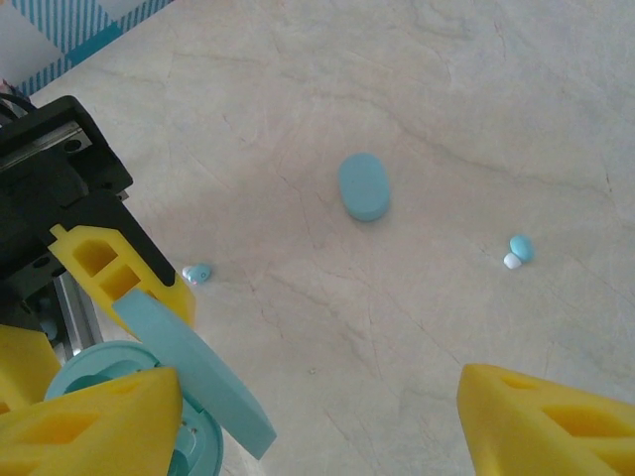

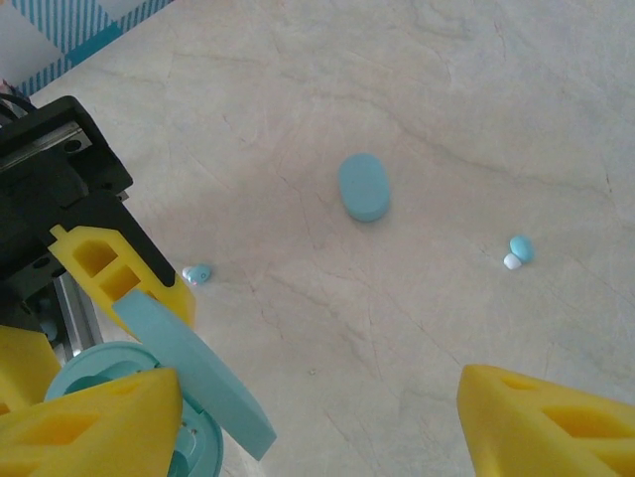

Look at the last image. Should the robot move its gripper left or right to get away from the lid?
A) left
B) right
B
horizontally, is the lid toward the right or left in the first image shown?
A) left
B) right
A
